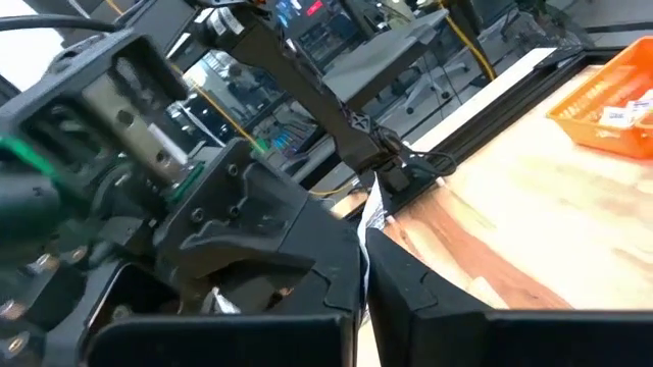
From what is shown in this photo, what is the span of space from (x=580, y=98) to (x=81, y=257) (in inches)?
20.90

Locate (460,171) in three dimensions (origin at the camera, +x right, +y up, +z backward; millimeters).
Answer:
(218, 19, -559)

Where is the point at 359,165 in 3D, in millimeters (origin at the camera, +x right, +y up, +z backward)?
(46, 29, -552)

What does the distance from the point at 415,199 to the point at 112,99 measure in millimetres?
526

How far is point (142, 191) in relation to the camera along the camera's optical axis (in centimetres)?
13.0

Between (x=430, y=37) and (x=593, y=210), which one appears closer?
(x=593, y=210)

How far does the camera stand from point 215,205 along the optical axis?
13.8 cm

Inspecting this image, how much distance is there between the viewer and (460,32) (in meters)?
2.338

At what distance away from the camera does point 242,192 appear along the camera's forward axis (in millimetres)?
148

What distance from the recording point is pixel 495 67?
244.6 cm

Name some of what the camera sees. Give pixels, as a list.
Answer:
- packet [371, 204]

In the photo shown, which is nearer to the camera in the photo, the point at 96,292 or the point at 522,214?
the point at 96,292

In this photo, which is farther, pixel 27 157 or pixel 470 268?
pixel 470 268

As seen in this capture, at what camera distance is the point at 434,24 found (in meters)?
0.883

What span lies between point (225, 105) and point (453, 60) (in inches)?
85.67

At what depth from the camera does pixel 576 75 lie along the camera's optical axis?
53.9 cm

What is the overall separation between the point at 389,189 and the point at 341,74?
0.693 m

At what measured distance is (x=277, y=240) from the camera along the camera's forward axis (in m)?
0.134
